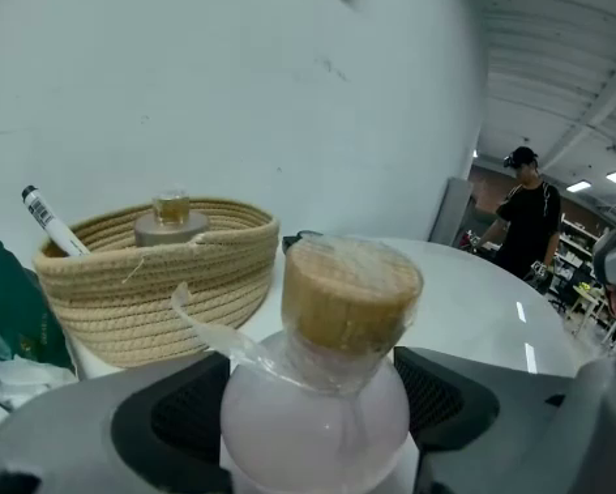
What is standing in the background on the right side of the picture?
A person in black

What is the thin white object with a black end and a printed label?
It looks like a marker pen.

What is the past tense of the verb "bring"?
The past tense of "bring" is "brought".

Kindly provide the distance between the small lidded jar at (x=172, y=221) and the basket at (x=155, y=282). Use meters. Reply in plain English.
It comes to 0.064 m.

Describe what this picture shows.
A gripper is around a rounded bottle with a wooden cap wrapped in clear plastic, with a woven basket on a white table behind it and a person in dark clothes in the background.

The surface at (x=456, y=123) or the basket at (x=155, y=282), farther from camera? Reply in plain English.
The surface at (x=456, y=123) sits farther back.

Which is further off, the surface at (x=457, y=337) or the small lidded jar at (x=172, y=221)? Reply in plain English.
It would be the surface at (x=457, y=337).

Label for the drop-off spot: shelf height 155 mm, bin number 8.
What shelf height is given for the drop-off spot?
The shelf height given is 155 mm.

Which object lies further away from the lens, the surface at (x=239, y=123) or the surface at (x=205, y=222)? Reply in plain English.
The surface at (x=239, y=123) is the farther one.

